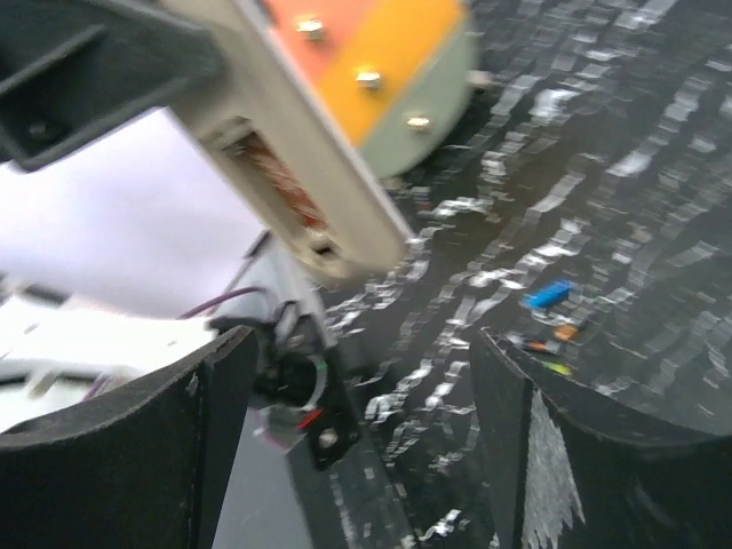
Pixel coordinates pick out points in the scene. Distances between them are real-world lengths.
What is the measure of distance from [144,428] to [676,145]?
0.437 meters

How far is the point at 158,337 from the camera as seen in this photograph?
483 millimetres

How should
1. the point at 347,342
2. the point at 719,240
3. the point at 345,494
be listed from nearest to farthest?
the point at 719,240 < the point at 345,494 < the point at 347,342

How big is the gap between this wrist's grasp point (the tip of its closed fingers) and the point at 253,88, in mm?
82

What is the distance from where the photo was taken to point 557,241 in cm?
43.3

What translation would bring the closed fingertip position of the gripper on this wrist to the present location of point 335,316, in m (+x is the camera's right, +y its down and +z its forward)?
(-0.035, 0.033, 0.472)

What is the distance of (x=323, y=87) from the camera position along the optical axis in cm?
49.0

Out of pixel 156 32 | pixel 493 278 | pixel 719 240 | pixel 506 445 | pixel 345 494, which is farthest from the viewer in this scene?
pixel 345 494

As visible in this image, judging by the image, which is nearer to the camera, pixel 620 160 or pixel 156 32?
pixel 156 32

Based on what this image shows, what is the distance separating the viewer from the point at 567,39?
513 mm

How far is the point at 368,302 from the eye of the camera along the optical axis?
1.918 ft

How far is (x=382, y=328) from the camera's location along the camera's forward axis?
1.814ft

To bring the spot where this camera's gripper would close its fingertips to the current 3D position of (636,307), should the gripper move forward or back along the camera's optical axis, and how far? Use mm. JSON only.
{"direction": "forward", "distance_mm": 214}

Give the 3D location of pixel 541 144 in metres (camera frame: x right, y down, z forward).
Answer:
(0.175, -0.129, 0.487)

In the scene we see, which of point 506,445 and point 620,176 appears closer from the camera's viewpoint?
point 506,445

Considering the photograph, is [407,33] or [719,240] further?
[407,33]

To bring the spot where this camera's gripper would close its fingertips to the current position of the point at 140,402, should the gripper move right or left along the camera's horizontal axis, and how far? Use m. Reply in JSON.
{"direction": "left", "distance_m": 0.038}

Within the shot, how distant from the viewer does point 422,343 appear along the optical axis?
50.3 centimetres

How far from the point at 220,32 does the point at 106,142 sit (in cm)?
59.8

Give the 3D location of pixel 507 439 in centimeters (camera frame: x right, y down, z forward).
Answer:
(3.0, 3.5, 10.2)

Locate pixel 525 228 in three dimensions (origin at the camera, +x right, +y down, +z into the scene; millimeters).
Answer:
(151, -44, 463)

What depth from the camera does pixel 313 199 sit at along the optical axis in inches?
6.64

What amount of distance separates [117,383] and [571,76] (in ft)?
1.753

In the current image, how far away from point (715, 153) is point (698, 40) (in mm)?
116

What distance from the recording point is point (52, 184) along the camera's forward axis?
66.4 centimetres

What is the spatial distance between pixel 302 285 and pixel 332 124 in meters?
0.549

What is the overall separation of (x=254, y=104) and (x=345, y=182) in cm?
3.7
